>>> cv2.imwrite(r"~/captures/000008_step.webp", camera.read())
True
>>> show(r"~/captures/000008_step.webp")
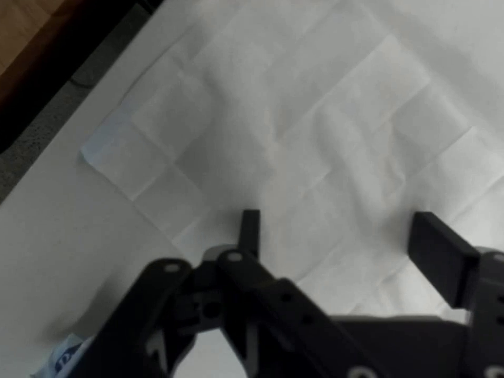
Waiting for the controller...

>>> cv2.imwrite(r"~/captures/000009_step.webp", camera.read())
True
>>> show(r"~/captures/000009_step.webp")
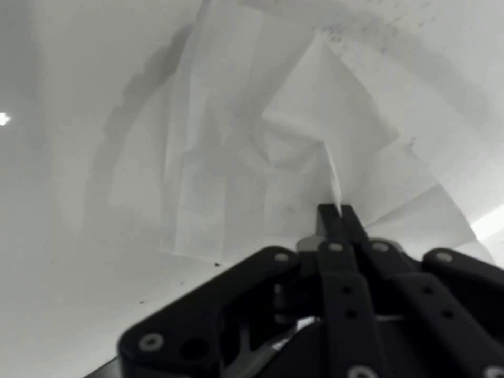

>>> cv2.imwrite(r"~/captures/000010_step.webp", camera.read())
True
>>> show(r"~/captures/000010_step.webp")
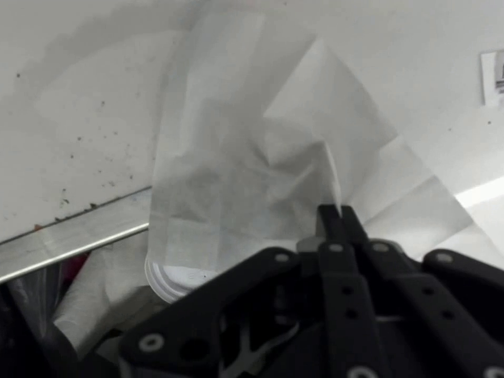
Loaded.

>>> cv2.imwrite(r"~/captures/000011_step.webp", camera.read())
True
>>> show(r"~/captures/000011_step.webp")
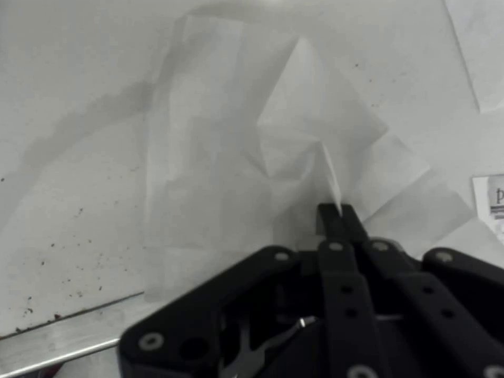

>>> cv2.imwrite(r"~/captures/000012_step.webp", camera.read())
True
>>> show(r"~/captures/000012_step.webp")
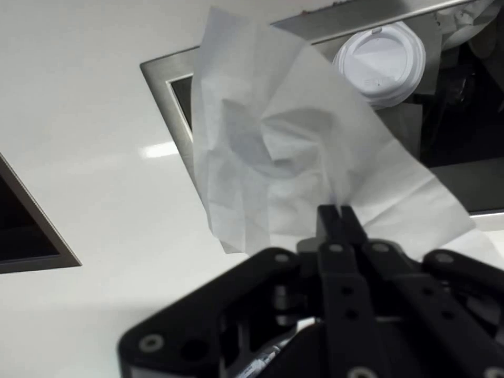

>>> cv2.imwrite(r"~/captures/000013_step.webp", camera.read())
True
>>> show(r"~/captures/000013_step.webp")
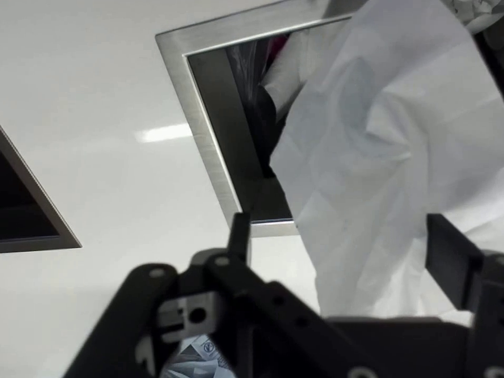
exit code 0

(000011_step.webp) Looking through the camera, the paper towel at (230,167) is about 7.0 inches away.
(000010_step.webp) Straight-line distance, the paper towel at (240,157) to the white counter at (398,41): 3.6 inches.
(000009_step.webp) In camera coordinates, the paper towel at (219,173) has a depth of 7.4 inches.
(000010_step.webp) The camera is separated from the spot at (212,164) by 7.2 inches.
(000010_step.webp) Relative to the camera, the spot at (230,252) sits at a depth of 7.3 inches.
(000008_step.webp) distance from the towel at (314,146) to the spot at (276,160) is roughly 0.7 inches
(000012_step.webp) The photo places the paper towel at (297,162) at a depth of 6.7 inches.
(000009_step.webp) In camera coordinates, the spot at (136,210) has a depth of 8.1 inches.
